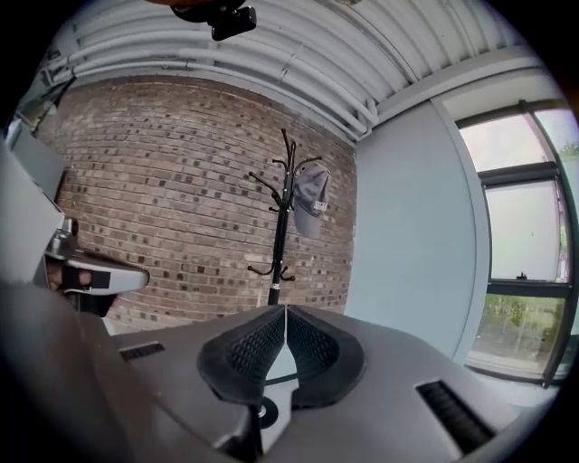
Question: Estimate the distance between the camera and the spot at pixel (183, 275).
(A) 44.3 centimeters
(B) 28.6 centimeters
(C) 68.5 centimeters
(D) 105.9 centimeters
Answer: (C)

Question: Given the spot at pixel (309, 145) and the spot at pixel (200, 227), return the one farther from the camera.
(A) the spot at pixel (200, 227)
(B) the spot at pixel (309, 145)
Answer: (B)

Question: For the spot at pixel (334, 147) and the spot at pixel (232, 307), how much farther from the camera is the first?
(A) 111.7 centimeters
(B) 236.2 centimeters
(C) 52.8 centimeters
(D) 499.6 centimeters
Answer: (C)

